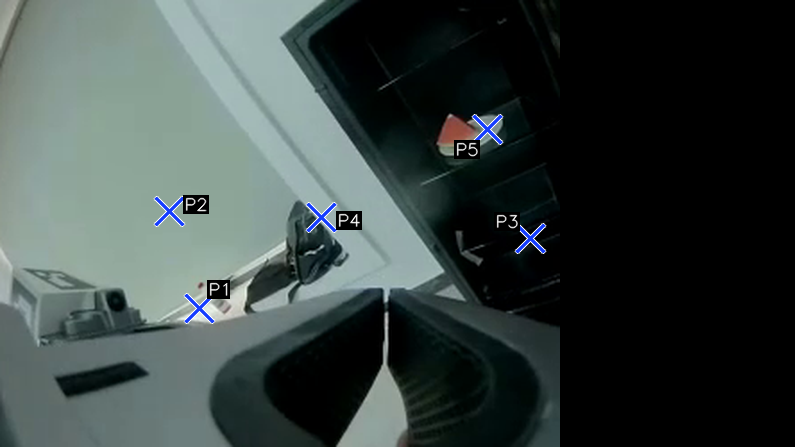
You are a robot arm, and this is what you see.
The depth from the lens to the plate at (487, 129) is 0.43 m.
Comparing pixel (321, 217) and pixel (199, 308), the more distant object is pixel (199, 308).
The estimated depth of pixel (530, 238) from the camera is 0.58 m.
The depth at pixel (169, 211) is 1.37 m.
